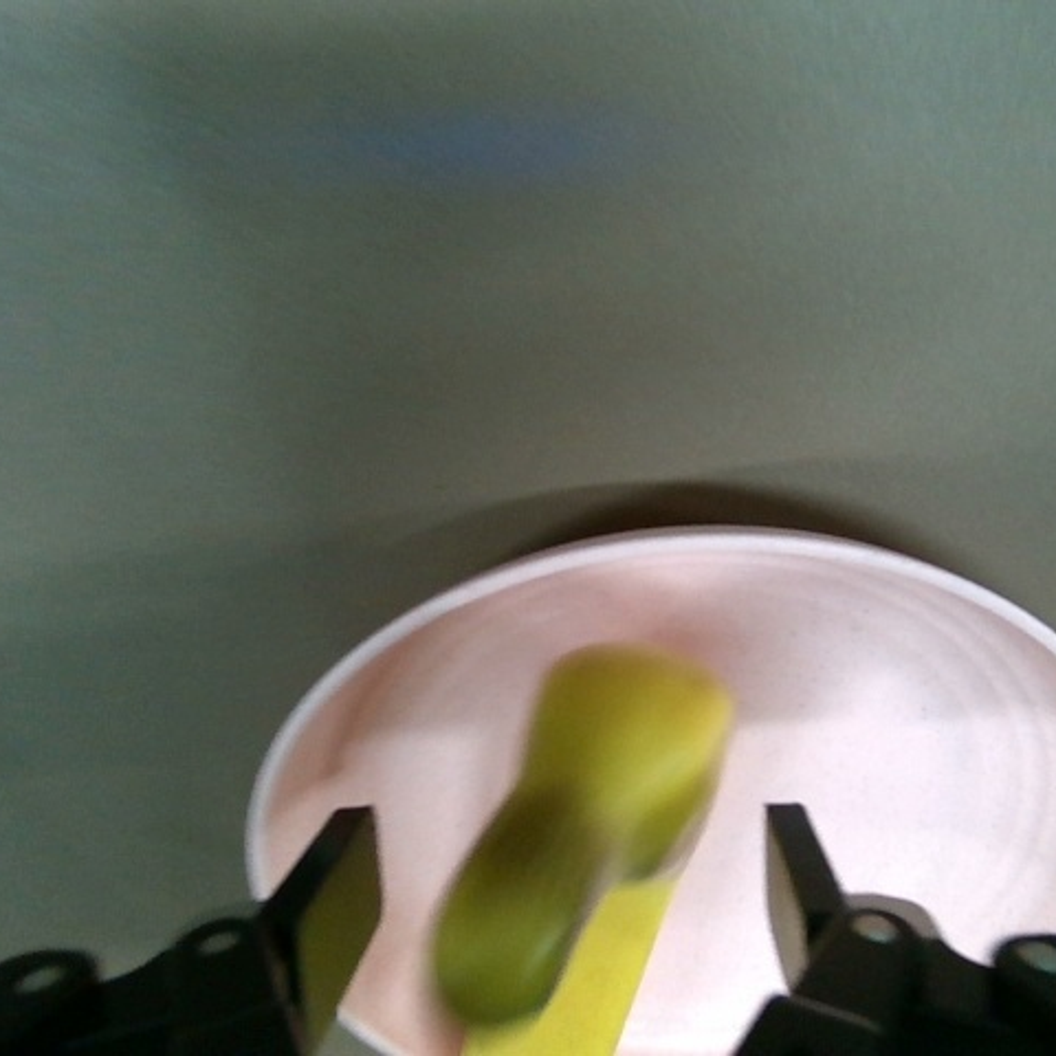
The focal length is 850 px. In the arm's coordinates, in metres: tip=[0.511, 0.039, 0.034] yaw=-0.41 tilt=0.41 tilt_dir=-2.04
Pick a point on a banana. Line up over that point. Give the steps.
Banana: at (590, 815)
Going straight down, the gripper lands at: (571, 841)
Gap right in the picture ≈ 0.005 m
Gap up in the picture ≈ 0.019 m
Picture right, in the arm's axes = (cos(yaw), sin(yaw)) = (cos(-0.41), sin(-0.41)) = (0.917, -0.399)
Picture up, in the arm's axes = (-sin(yaw), cos(yaw)) = (0.399, 0.917)
Move = gap right × picture right + gap up × picture up = 0.005 × (0.917, -0.399) + 0.019 × (0.399, 0.917) = (0.012, 0.015) m
Goal = tip + move = (0.511, 0.039) + (0.012, 0.015) = (0.523, 0.054) m
Length of the move = √(0.012² + 0.015²) = 0.019 m
Lined up already (within 0.02 m)? 0.019 < 0.02, so yes
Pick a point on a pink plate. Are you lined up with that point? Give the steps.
Pink plate: at (953, 751)
Going straight down, the gripper lands at: (571, 841)
Gap right in the picture ≈ 0.080 m
Gap up in the picture ≈ 0.004 m
Picture right, in the arm's axes = (cos(yaw), sin(yaw)) = (cos(-0.41), sin(-0.41)) = (0.917, -0.399)
Picture up, in the arm's axes = (-sin(yaw), cos(yaw)) = (0.399, 0.917)
Move = gap right × picture right + gap up × picture up = 0.080 × (0.917, -0.399) + 0.004 × (0.399, 0.917) = (0.075, -0.028) m
Goal = tip + move = (0.511, 0.039) + (0.075, -0.028) = (0.586, 0.011) m
Length of the move = √(0.075² + (-0.028)²) = 0.080 m
Lined up (within 0.02 m)? 0.080 ≥ 0.02, so no
